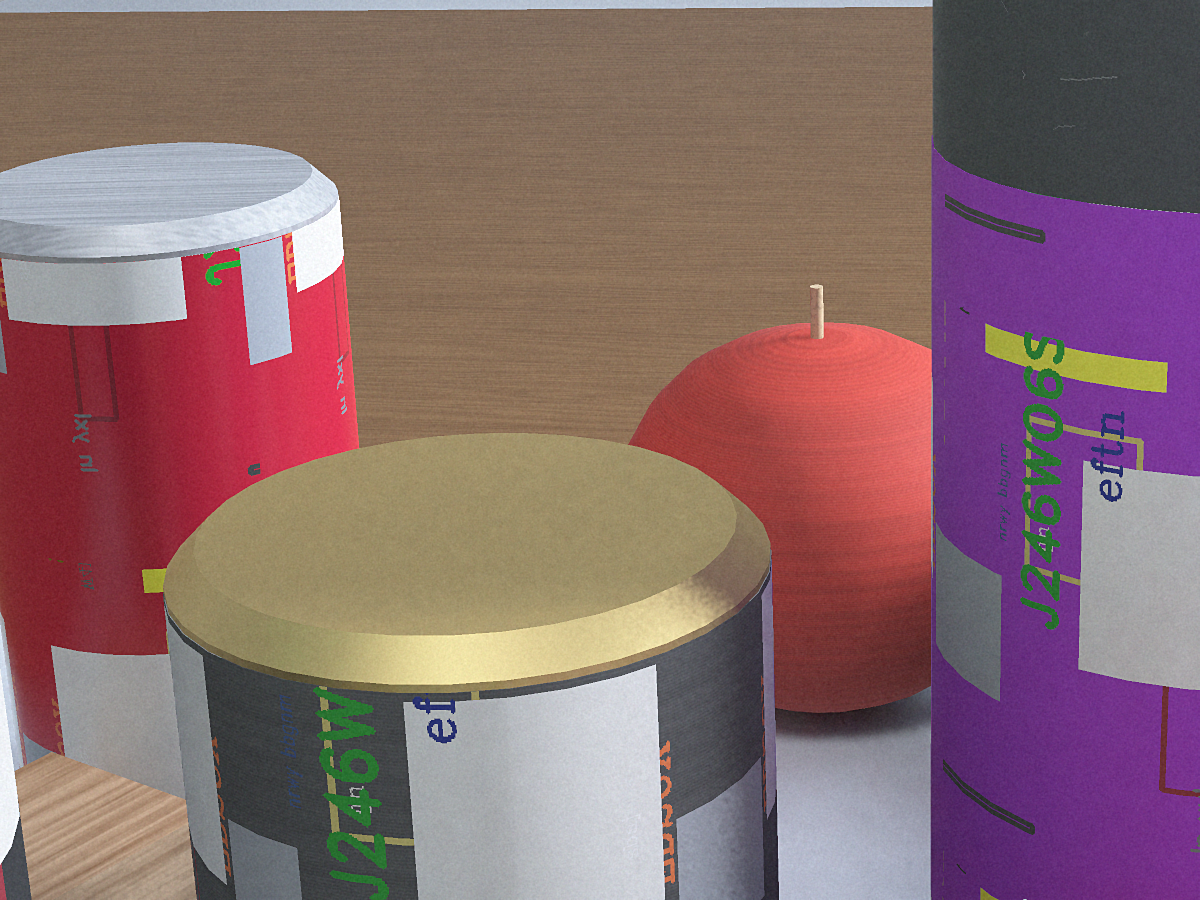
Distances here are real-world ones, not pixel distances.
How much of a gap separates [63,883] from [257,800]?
109 millimetres

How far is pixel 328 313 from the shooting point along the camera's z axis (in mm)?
429

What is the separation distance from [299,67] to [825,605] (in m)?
3.96

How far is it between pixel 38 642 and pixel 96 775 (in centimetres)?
2.8

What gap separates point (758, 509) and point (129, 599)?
117mm

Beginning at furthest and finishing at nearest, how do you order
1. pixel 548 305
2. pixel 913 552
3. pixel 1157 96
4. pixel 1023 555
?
pixel 548 305 → pixel 913 552 → pixel 1023 555 → pixel 1157 96

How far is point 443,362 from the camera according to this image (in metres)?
2.76

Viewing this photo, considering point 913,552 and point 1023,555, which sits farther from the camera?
point 913,552

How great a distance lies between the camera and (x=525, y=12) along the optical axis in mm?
4733

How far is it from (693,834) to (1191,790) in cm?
6.0

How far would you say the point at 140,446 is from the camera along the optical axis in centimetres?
41.3

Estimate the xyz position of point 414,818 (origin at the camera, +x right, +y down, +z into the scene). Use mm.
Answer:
(-21, 41, 282)

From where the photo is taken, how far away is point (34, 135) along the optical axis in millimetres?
3918

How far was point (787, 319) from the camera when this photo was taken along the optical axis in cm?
285.0

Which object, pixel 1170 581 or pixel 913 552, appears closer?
pixel 1170 581

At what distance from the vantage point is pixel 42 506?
1.384ft

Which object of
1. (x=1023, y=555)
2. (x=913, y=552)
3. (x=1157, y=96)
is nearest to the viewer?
(x=1157, y=96)

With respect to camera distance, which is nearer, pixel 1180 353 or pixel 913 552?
pixel 1180 353

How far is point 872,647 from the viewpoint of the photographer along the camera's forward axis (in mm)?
471

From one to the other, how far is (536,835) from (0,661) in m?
0.29

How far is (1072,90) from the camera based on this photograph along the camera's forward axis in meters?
0.28

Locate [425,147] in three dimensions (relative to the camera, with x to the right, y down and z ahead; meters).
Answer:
(-0.256, -0.444, 3.726)

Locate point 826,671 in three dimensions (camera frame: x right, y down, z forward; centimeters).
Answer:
(4.2, 4.1, 47.5)
